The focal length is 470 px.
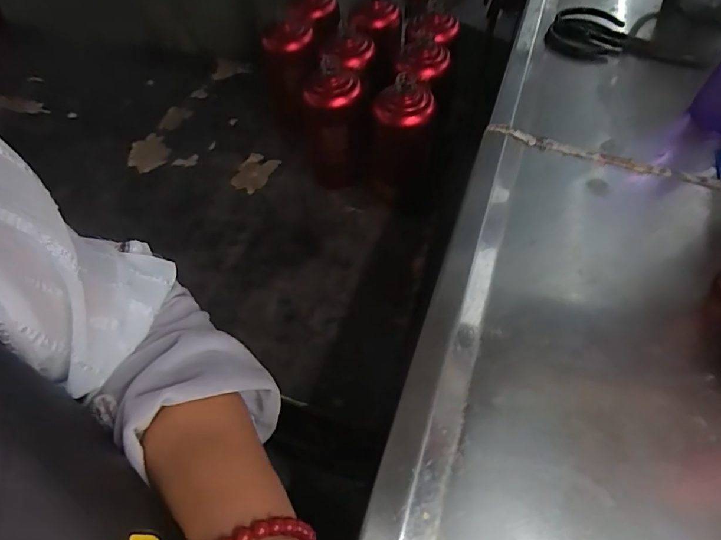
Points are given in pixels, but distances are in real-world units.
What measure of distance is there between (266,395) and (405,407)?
9.7cm

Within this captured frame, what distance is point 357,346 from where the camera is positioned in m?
0.556

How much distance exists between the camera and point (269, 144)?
2.466 ft

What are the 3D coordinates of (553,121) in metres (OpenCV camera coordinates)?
(0.230, -0.178, 0.558)

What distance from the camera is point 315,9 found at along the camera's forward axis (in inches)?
28.78

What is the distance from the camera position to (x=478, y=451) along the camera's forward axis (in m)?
0.320

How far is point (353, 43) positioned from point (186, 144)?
13.81 inches

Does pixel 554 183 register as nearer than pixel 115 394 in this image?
No

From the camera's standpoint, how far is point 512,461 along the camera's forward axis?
0.317 m

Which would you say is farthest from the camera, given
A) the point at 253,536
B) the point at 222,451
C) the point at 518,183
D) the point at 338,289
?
the point at 338,289

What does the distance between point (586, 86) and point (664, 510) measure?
49.4cm

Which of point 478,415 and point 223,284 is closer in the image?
point 478,415

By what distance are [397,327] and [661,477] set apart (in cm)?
31.0

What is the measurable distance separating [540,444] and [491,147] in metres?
0.306

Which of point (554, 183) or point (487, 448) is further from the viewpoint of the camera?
point (554, 183)

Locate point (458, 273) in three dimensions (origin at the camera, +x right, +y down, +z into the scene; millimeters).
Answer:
(83, 3, 396)

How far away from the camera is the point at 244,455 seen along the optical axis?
250mm

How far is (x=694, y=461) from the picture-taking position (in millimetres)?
322

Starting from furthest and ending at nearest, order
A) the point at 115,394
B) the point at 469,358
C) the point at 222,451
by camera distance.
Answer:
the point at 469,358, the point at 115,394, the point at 222,451

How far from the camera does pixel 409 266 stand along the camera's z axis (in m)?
0.628

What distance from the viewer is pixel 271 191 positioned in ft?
2.324

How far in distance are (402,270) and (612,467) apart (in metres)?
0.352

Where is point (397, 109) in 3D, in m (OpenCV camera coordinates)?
(0.046, -0.196, 0.567)
